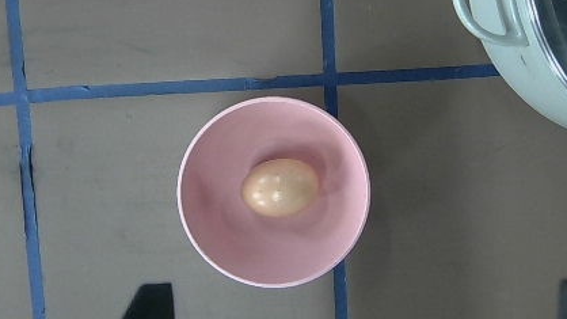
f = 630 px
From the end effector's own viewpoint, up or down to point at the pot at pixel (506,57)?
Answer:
up
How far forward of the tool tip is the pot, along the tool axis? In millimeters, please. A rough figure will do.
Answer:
254mm
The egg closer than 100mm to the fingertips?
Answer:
nope
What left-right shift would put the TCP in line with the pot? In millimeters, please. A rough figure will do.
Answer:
114mm right
